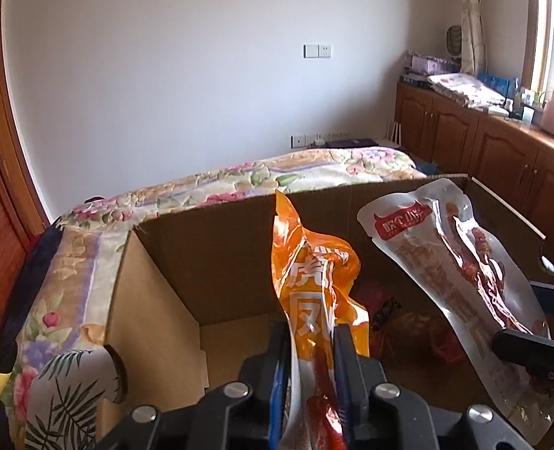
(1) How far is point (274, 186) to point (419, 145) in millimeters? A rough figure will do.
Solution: Point (274, 186) and point (419, 145) are 1241 mm apart.
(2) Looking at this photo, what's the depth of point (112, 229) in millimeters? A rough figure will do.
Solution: From where the picture was taken, point (112, 229) is about 871 mm away.
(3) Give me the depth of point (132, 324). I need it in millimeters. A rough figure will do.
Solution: The scene depth at point (132, 324) is 158 mm.
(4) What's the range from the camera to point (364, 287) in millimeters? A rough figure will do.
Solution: The distance between the lens and point (364, 287) is 270 mm.
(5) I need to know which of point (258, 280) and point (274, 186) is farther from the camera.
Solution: Measured from the camera, the farther of point (258, 280) and point (274, 186) is point (274, 186).
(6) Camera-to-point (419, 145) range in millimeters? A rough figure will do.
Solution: In camera coordinates, point (419, 145) has a depth of 1776 mm.
